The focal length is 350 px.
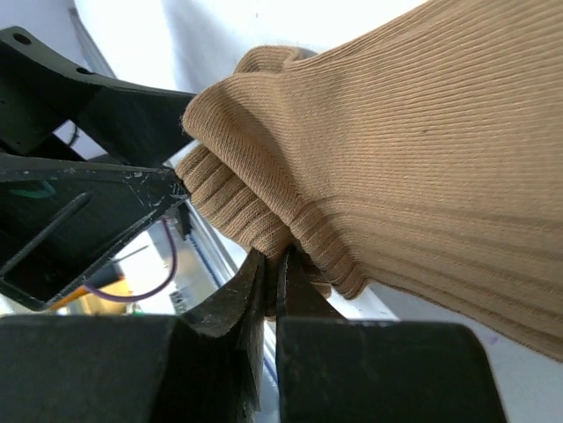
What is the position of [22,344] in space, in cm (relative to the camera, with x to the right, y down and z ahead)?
(-2.5, 1.3, 3.2)

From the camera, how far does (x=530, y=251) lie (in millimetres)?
73

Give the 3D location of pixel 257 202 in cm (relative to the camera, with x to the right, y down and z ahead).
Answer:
(-1.2, -0.3, 13.2)

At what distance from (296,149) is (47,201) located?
3.85 inches

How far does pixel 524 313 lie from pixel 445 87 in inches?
2.18

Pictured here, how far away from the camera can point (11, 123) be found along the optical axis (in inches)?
6.70

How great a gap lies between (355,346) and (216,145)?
0.10 metres

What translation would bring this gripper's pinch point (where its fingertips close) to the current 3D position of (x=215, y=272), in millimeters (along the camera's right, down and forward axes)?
(-72, 48, 215)

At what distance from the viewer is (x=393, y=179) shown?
0.09 meters

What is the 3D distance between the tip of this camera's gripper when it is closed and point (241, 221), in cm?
2.4

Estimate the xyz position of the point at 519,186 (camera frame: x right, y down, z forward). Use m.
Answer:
(0.047, -0.005, 0.069)

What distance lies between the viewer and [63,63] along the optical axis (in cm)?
18.6

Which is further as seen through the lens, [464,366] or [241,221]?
[241,221]

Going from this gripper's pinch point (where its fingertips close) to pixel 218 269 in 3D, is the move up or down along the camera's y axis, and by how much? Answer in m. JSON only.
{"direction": "down", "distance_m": 0.042}

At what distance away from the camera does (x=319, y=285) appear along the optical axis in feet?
0.45

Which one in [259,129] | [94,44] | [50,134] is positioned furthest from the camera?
[94,44]

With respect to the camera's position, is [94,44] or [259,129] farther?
[94,44]

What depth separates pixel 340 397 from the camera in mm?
29

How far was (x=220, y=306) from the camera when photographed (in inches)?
3.22

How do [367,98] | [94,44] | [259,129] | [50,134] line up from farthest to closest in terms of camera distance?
[94,44]
[50,134]
[259,129]
[367,98]

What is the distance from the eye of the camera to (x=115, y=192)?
0.13 m

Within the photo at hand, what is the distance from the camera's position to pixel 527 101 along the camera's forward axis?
0.06 meters

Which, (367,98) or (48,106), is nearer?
(367,98)

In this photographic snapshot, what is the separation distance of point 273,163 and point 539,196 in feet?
0.27

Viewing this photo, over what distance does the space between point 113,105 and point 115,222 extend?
0.272 ft

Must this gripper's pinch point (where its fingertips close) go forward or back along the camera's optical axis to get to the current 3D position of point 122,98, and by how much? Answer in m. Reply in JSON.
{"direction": "forward", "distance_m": 0.034}
